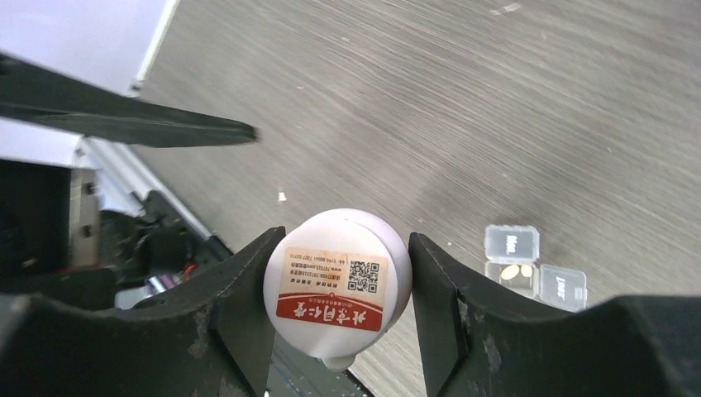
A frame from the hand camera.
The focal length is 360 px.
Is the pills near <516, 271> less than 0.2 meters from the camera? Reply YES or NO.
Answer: NO
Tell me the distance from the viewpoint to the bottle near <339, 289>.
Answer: Estimated at 0.101 meters.
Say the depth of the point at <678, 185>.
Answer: It's about 0.258 meters away.
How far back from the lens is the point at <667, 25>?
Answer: 0.263 meters from the camera.
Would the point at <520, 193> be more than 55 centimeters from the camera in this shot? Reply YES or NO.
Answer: NO
